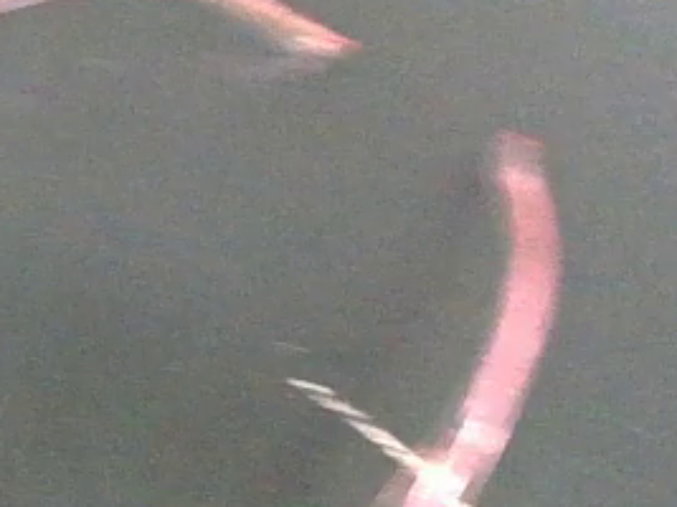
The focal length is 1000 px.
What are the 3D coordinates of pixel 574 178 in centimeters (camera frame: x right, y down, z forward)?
(5.1, -1.7, 23.3)

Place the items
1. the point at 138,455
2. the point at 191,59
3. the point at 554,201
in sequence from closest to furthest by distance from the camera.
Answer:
1. the point at 138,455
2. the point at 191,59
3. the point at 554,201

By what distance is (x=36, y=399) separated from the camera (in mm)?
174

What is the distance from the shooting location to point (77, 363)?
0.179 metres

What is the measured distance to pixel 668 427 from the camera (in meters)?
0.224

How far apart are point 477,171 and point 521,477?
0.213 feet

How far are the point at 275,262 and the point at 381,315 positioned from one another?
24 millimetres

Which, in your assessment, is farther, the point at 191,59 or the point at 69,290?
the point at 191,59

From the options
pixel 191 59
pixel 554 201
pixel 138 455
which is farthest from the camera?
pixel 554 201

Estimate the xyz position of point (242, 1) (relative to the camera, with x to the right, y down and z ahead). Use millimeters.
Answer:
(-21, -54, 213)

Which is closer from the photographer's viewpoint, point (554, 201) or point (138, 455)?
point (138, 455)

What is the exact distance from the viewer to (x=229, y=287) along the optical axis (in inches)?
7.65

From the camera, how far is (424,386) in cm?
20.5

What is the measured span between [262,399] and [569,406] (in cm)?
6.6

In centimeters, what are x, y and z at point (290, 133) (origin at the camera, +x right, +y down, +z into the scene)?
(-1.0, -2.5, 20.9)

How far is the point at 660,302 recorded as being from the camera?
0.762 feet

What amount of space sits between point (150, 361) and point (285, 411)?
0.091 ft

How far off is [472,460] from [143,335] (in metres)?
0.070

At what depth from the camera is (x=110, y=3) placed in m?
0.201

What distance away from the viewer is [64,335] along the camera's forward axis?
17.9cm

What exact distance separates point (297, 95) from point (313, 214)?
1.04 inches

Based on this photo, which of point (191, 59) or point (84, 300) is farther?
point (191, 59)

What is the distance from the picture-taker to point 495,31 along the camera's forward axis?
237mm
